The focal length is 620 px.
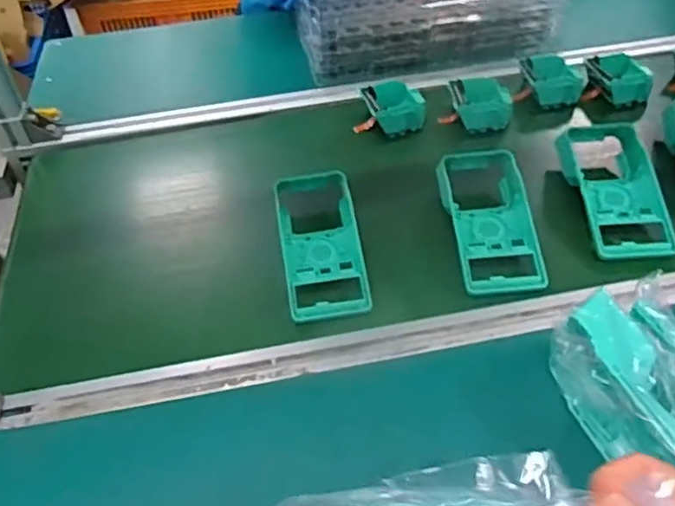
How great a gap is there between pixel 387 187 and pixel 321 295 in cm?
18.5

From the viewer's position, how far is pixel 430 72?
36.63 inches

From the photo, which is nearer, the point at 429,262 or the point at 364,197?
the point at 429,262

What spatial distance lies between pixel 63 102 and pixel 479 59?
2.422 feet

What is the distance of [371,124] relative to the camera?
2.730 feet

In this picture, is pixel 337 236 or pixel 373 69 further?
pixel 373 69

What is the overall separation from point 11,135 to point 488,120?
640 mm

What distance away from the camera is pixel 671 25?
3.663 feet

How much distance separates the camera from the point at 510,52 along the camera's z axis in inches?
36.85

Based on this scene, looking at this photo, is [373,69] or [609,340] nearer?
[609,340]

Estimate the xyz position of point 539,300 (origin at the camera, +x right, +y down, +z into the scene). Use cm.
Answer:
(19.8, 4.6, 60.9)

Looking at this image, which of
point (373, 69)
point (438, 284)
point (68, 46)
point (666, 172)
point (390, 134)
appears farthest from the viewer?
point (68, 46)

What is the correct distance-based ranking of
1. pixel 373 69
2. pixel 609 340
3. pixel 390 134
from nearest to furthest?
1. pixel 609 340
2. pixel 390 134
3. pixel 373 69

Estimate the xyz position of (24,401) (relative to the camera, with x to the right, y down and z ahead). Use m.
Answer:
(-0.282, 0.134, 0.548)

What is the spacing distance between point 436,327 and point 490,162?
23.0 cm

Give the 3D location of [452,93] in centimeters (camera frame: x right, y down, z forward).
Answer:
(15.5, -21.5, 83.0)

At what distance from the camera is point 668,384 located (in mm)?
449

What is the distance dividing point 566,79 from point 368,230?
14.38 inches

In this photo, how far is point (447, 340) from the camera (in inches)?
22.64

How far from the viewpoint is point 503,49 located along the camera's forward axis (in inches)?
36.72

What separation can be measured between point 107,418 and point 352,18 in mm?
645

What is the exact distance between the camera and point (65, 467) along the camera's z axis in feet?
1.68

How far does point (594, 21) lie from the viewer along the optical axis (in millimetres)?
1147
